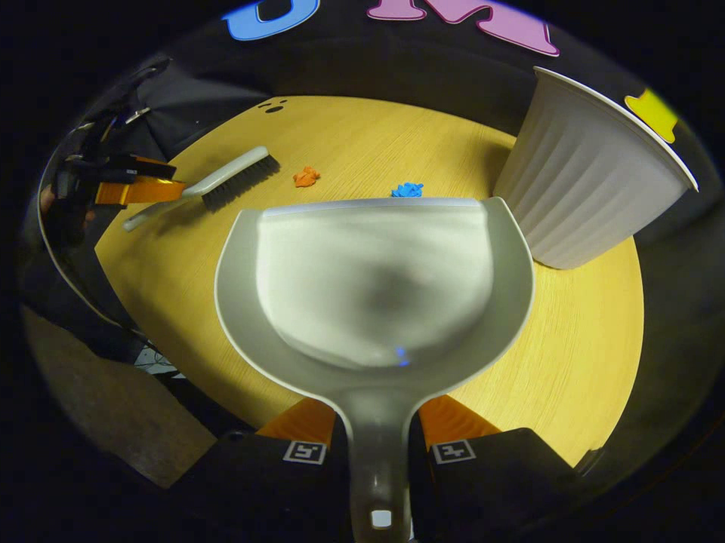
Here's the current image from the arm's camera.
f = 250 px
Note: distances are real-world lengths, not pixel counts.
- point (443,185) ↔ point (288,236) distance: 26.2 cm.
- point (400,424) depth estimate: 8.8 cm.
- point (327,188) camera range: 32.7 cm.
- point (358,418) distance from lens: 9.3 cm.
- est. distance point (276,311) to point (400,201): 12.5 cm.
- point (288,236) depth value: 17.5 cm.
